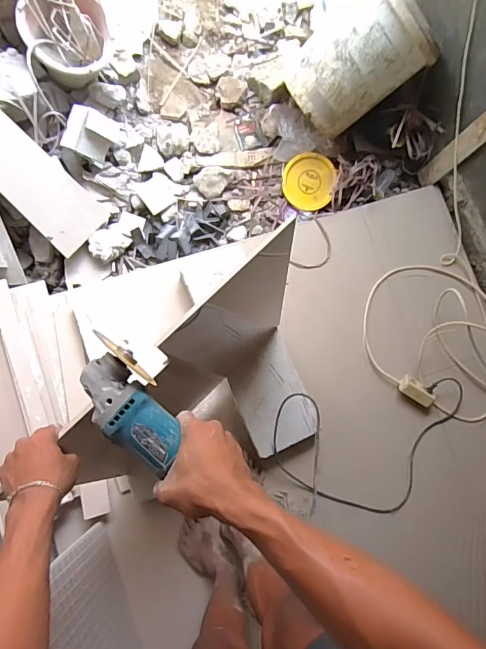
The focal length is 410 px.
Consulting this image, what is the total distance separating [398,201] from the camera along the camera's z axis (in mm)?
1366

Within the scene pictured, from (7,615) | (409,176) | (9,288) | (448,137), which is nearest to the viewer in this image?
(7,615)

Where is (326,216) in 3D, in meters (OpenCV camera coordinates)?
(0.266, -0.343, 1.316)

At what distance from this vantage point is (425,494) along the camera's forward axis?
1.27 metres

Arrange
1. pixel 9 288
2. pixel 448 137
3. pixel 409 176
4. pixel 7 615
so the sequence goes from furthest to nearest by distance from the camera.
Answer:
pixel 409 176
pixel 448 137
pixel 9 288
pixel 7 615

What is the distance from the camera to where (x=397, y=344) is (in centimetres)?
125.7

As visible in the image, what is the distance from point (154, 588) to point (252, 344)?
0.70m

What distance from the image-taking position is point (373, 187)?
1.33 m

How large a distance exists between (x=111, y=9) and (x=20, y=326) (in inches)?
37.91

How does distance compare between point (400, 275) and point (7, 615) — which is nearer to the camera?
point (7, 615)

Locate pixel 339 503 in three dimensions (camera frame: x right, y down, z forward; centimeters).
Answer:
(28.4, 52.4, 120.7)

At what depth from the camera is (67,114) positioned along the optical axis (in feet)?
3.76

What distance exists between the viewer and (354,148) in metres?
1.38

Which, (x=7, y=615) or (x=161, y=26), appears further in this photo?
(x=161, y=26)

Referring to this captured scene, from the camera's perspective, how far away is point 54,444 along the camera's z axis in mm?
548

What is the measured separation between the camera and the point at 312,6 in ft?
4.34

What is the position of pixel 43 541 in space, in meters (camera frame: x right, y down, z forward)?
(-0.215, 0.235, 0.447)

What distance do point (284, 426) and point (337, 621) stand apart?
783 millimetres

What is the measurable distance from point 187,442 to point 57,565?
0.67 meters

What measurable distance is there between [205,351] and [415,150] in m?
0.91

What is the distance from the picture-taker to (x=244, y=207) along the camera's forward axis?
1376 millimetres

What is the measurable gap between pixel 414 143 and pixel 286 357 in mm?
779

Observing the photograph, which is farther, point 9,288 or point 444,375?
point 444,375
